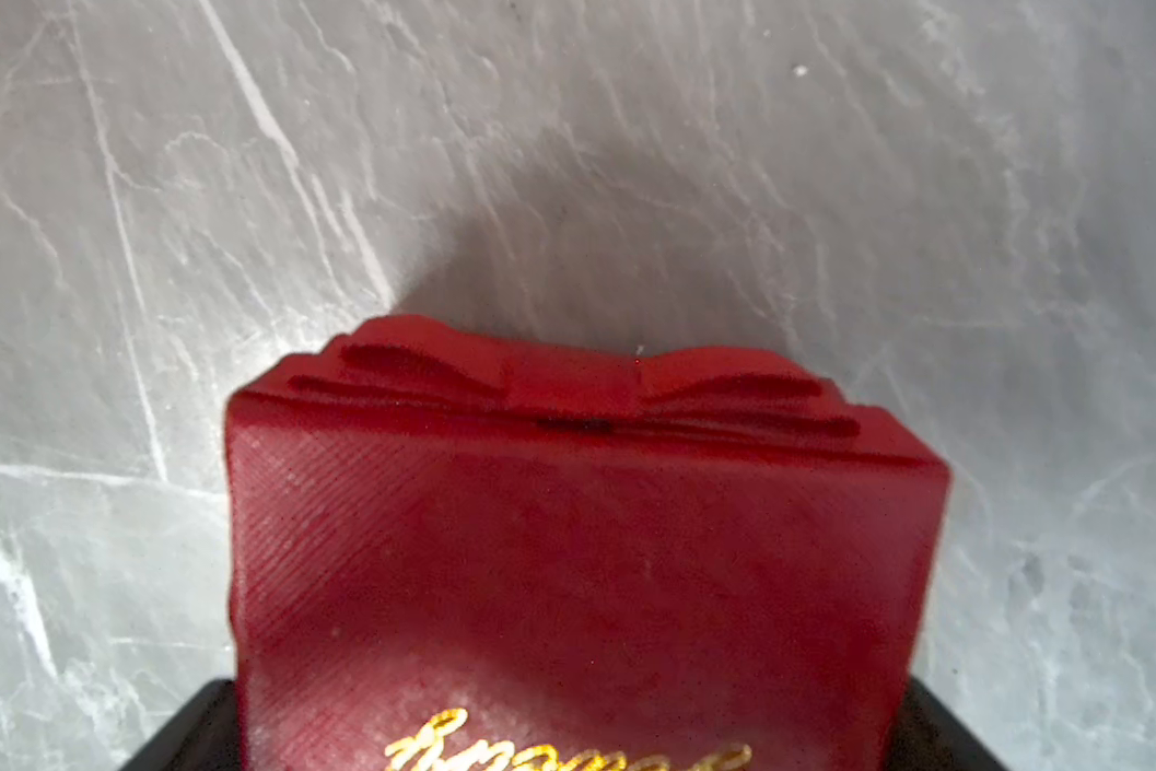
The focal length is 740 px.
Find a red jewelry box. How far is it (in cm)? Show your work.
Pixel: (579, 571)
Edges: (237, 643), (912, 643)
Size in the image = 912 - 237 = 675 px
Actual size ≈ 8.4 cm
Depth = focal length × actual size / size in the image = 740 × 8.4 / 675 = 9.2 cm
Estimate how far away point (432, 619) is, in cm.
9.0
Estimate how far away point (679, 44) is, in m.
0.12
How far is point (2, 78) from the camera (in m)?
0.13
